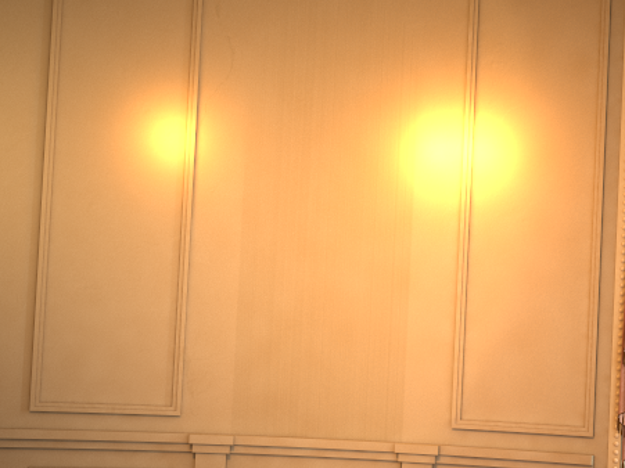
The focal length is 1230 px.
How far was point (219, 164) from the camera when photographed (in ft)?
20.3

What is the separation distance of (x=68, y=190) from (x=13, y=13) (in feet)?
2.85

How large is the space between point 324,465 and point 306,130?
1.67 meters

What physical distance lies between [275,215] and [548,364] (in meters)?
1.54

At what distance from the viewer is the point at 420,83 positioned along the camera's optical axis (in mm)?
6127

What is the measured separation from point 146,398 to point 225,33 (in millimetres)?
1842

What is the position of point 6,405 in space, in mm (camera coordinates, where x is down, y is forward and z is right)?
(808, 5884, -1431)

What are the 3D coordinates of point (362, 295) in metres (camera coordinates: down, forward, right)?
(0.31, 6.07, 0.25)

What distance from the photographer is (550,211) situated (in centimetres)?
584

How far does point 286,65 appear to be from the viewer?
6.23m

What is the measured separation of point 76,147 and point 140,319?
0.88 meters

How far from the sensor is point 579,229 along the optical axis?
5.76 metres

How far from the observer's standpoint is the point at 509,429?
578 centimetres

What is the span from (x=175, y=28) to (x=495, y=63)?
159 cm

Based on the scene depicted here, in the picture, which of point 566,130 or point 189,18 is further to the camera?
point 189,18

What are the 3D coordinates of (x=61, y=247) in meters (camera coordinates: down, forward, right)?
(0.07, 6.02, -1.19)

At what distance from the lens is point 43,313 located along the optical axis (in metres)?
5.96

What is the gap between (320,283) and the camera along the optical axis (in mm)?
6108

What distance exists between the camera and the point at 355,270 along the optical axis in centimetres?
609

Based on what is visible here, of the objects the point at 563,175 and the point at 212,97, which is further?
the point at 212,97
